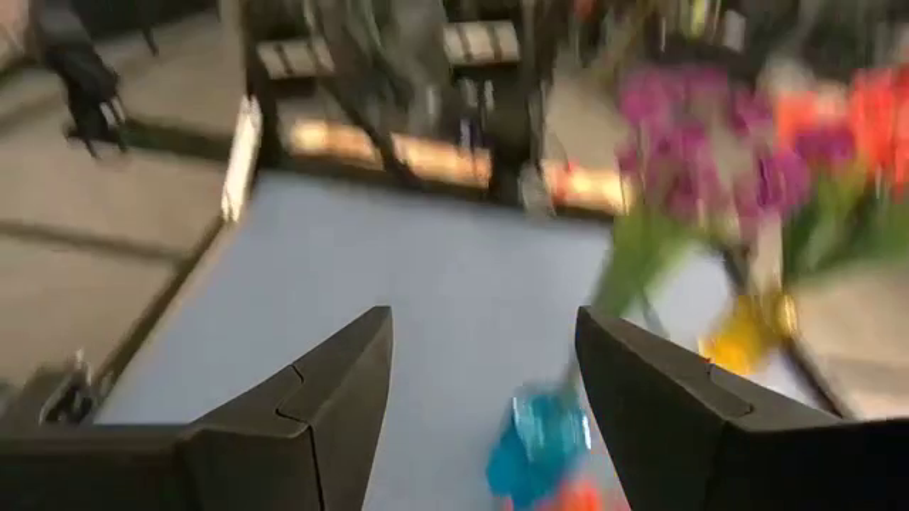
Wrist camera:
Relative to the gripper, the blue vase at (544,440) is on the right.
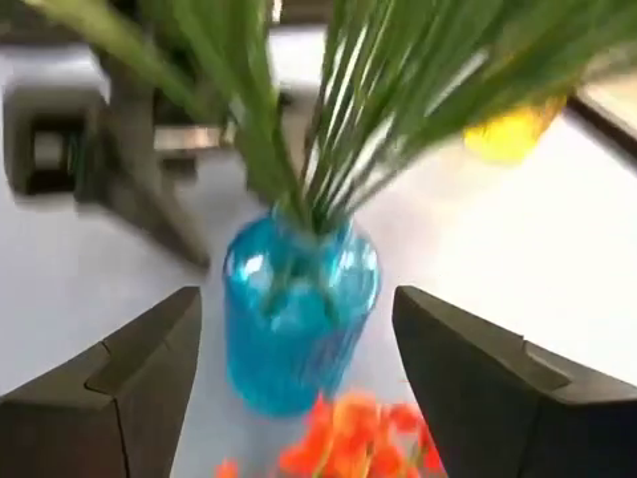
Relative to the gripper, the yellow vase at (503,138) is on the right.
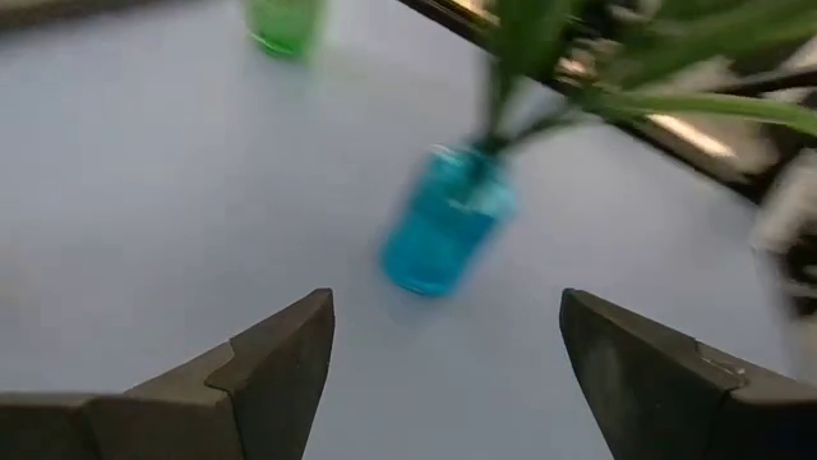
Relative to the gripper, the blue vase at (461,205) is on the right.
